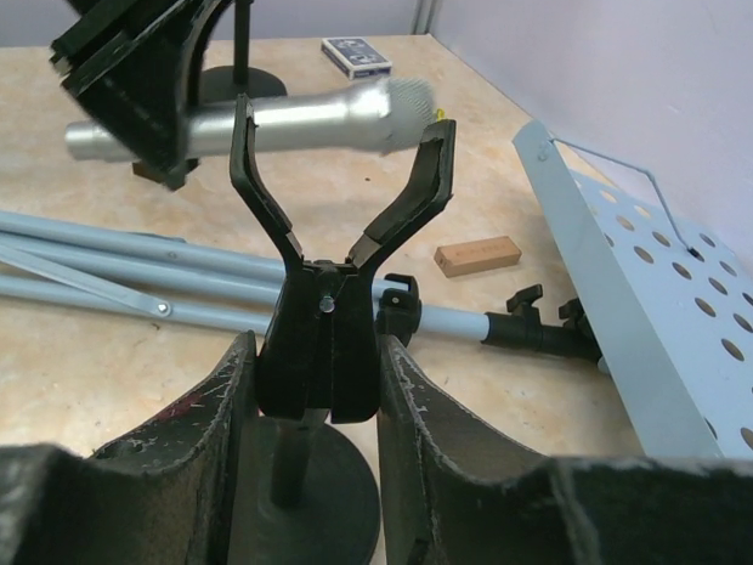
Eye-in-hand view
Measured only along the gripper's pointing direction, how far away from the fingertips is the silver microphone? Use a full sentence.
The silver microphone lies ahead of the gripper tips, along the gripper axis, by 197 mm.
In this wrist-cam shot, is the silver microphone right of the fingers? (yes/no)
Yes
